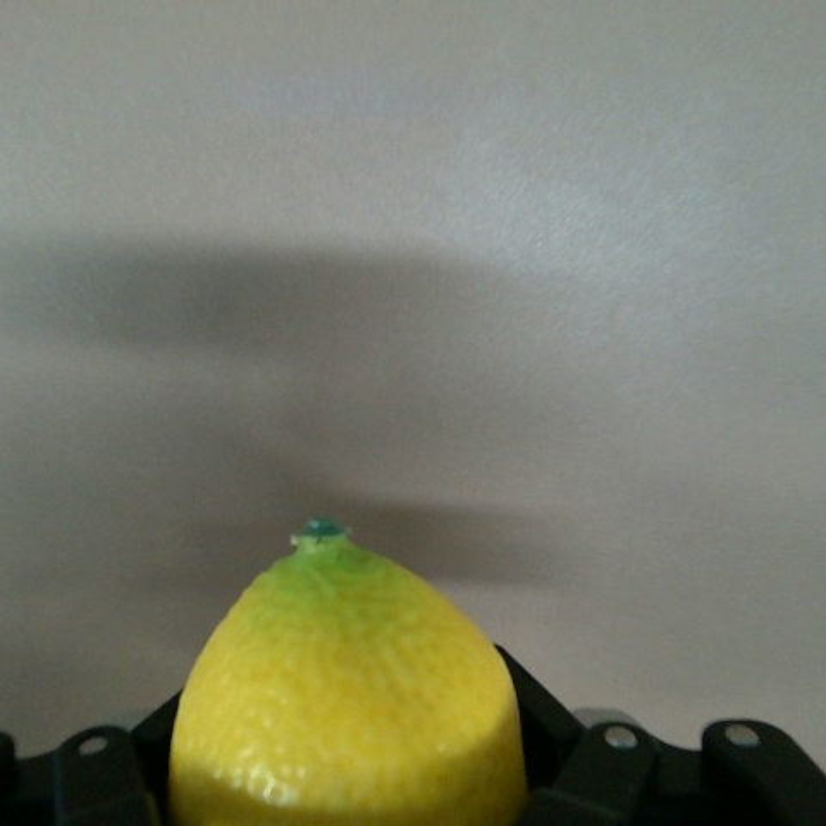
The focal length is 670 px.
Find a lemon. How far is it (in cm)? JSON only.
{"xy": [346, 697], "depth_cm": 9.8}
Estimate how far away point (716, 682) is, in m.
0.244
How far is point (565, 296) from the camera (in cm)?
21.5
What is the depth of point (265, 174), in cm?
20.8
